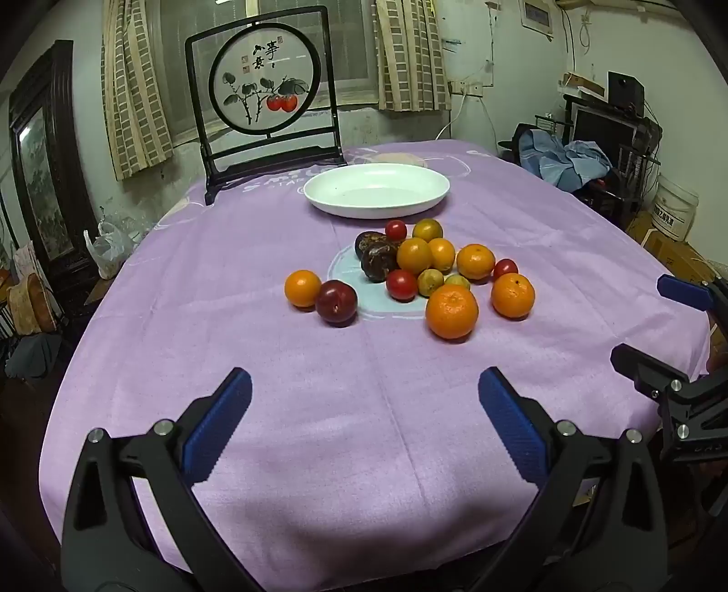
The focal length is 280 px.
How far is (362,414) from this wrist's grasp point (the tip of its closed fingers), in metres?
0.072

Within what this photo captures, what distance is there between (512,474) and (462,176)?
0.556 metres

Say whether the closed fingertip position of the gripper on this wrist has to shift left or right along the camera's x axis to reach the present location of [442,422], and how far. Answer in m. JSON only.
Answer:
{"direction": "right", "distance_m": 0.054}

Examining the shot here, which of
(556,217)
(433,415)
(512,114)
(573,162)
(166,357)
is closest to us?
(433,415)

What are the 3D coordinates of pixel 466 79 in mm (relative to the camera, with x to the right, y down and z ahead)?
(524, -1072, 1063)

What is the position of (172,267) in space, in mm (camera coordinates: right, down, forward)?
(-287, -32, 348)

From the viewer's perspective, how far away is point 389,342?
0.233 metres

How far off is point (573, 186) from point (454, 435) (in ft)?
3.794

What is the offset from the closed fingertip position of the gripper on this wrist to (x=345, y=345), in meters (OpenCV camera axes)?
(-0.016, 0.013, 0.105)

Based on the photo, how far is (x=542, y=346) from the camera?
0.205 m

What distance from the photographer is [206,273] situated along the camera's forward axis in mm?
333

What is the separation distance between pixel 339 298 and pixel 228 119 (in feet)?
2.076

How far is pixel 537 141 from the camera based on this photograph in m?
1.001

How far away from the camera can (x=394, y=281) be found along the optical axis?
26.6 cm

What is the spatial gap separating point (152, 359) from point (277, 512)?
0.207 m

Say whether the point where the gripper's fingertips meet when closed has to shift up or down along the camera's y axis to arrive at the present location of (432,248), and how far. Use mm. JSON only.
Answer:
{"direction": "up", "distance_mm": 79}

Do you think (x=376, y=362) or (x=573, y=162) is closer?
(x=376, y=362)

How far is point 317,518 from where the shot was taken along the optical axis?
0.397 feet

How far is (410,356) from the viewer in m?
0.219

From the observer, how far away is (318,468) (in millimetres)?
149

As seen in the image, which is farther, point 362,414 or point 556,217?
point 556,217

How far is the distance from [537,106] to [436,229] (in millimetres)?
1575

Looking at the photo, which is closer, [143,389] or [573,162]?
[143,389]

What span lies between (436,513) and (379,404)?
8.8 centimetres

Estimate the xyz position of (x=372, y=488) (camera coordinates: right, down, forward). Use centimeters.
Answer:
(0.5, 11.8, 13.5)

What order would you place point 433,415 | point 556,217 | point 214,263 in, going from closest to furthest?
1. point 433,415
2. point 214,263
3. point 556,217

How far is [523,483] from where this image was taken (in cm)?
12.1
